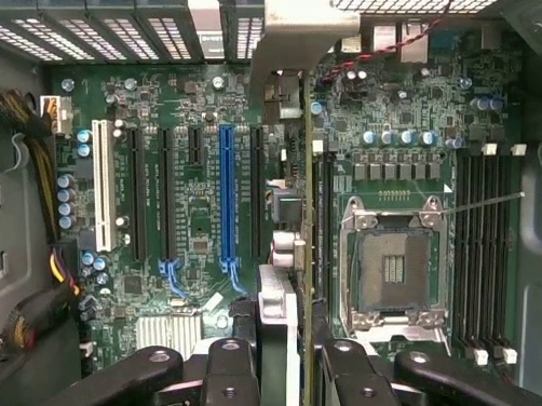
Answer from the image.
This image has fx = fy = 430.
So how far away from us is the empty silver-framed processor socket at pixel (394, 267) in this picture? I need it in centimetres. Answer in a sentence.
It's roughly 30.5 centimetres from the lens.
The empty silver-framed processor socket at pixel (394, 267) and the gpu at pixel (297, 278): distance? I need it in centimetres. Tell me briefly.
Roughly 18.6 centimetres.
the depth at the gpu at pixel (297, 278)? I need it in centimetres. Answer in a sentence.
It's about 13.8 centimetres away.
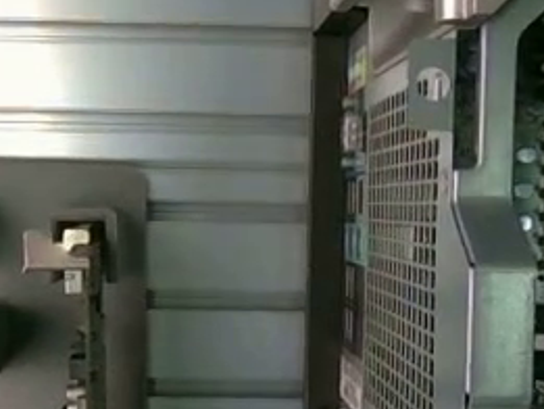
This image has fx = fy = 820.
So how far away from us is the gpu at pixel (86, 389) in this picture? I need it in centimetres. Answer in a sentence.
It's roughly 28.1 centimetres from the lens.
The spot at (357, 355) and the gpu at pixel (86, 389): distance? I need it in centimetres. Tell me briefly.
Roughly 10.9 centimetres.
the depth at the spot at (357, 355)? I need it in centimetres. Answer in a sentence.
It's about 32.8 centimetres away.
